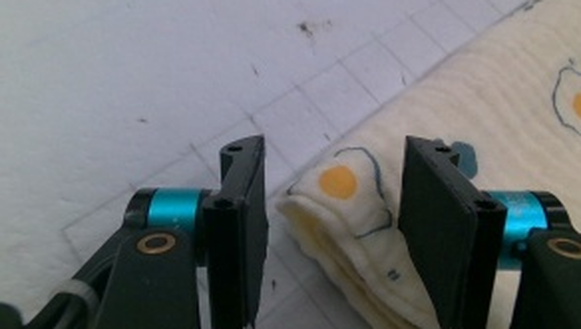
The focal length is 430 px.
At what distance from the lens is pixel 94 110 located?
0.124 metres

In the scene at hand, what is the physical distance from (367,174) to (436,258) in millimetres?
24

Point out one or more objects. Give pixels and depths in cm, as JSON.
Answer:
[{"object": "cloth", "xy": [508, 142], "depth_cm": 11.0}]

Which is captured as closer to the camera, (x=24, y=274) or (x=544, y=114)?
(x=24, y=274)

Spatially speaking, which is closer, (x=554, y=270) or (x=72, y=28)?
(x=554, y=270)

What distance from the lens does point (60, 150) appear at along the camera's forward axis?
11.7 centimetres

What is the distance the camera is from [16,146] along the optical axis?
0.377 feet

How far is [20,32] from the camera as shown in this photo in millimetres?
130

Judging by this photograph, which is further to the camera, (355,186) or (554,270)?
(355,186)

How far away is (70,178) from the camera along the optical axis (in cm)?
11.4

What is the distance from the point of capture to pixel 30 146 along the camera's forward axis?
4.56 inches

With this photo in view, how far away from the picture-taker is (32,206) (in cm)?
10.9

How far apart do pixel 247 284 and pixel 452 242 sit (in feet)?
0.120

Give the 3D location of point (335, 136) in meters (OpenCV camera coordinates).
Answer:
(0.014, -0.009, 0.135)

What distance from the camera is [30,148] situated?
116mm

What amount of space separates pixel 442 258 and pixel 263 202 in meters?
0.036

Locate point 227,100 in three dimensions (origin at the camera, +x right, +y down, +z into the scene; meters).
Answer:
(-0.019, -0.020, 0.134)
